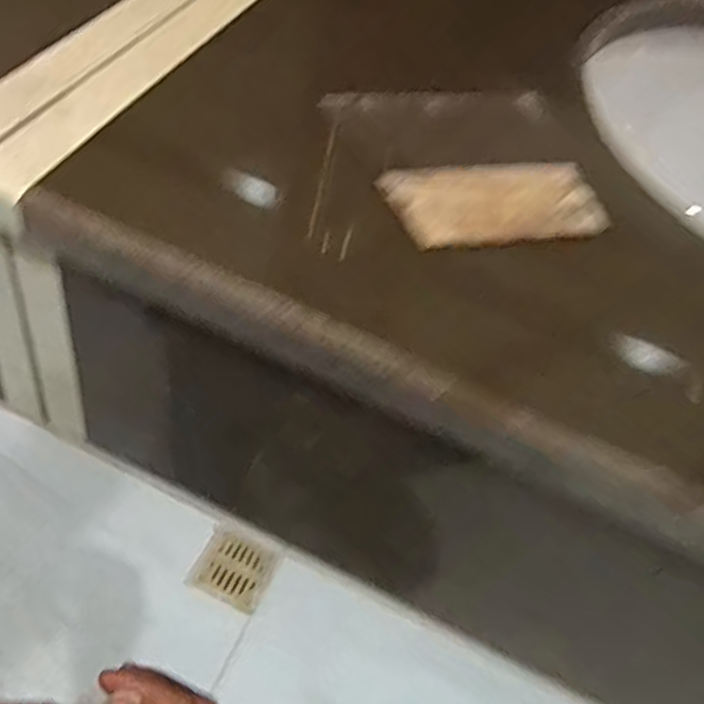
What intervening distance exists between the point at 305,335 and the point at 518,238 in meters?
0.10

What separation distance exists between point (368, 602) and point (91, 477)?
42.4 cm

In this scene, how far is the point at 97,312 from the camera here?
2.907 ft

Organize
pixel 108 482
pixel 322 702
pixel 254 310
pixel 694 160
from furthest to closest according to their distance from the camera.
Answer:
pixel 108 482
pixel 322 702
pixel 694 160
pixel 254 310

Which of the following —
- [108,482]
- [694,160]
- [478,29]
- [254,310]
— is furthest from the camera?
[108,482]

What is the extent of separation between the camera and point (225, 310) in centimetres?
25.8

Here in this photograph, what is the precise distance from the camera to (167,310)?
0.870ft

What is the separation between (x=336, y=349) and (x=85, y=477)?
86.9 centimetres

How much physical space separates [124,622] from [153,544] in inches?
4.20

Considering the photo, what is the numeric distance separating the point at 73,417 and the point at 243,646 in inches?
26.31

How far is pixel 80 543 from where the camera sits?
37.85 inches

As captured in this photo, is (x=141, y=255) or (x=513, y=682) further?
(x=513, y=682)

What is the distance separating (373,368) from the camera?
248 millimetres

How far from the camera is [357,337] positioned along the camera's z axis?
25.0 centimetres

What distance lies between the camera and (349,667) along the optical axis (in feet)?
3.08

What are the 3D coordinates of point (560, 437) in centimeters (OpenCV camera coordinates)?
(6.8, 2.8, 24.4)

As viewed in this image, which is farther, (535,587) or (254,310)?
(535,587)

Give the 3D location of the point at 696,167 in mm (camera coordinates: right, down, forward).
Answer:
(272, -147, 589)

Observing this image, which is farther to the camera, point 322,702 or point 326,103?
point 322,702

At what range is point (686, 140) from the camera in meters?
0.58

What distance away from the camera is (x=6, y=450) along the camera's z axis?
1040mm

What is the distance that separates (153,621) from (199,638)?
6.6 centimetres

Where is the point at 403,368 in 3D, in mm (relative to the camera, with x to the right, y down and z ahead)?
(17, 6, 248)
